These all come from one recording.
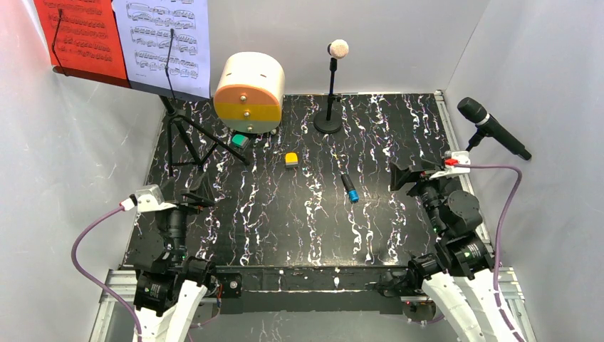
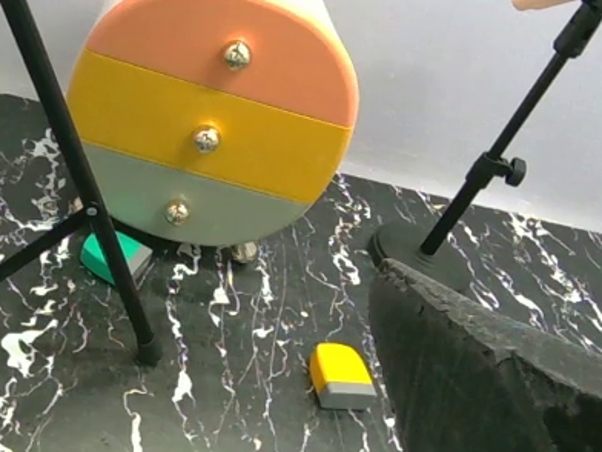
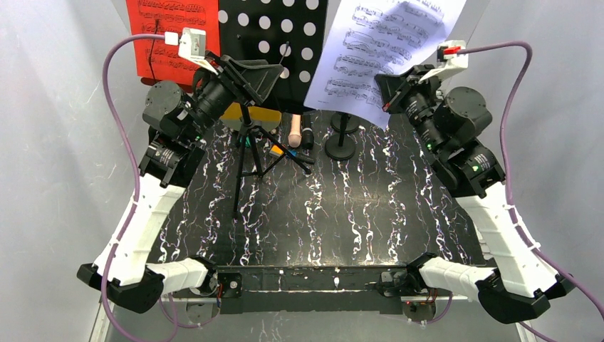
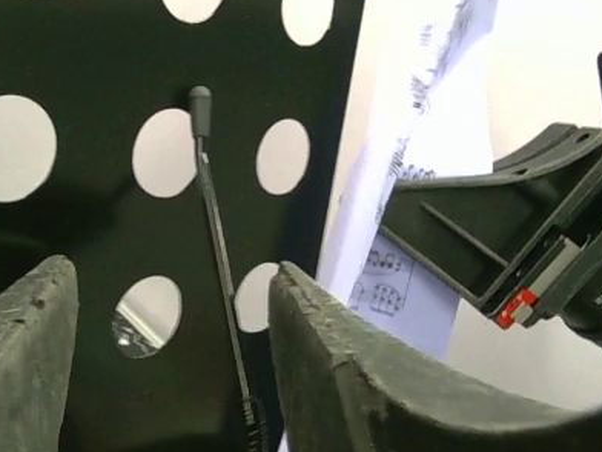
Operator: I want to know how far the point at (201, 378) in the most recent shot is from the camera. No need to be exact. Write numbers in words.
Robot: twenty-one centimetres
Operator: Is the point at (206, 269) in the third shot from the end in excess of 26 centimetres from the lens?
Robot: yes
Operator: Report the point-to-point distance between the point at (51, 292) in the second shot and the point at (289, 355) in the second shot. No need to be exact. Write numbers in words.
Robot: twenty-one centimetres
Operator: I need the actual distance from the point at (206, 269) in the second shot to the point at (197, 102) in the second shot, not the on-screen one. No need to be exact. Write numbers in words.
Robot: seventeen centimetres
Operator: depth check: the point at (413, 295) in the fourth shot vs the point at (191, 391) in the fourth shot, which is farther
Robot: the point at (413, 295) in the fourth shot
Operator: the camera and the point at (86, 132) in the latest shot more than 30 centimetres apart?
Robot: no
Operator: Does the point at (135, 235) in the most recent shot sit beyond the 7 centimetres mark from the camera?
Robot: yes
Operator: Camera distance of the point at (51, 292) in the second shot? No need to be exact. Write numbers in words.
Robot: fifty-one centimetres
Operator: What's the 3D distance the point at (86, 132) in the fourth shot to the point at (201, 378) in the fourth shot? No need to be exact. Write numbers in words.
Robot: nine centimetres
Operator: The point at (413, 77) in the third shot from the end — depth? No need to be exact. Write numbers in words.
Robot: eighty-one centimetres
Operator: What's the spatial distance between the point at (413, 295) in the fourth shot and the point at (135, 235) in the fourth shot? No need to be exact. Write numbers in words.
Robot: twenty-one centimetres
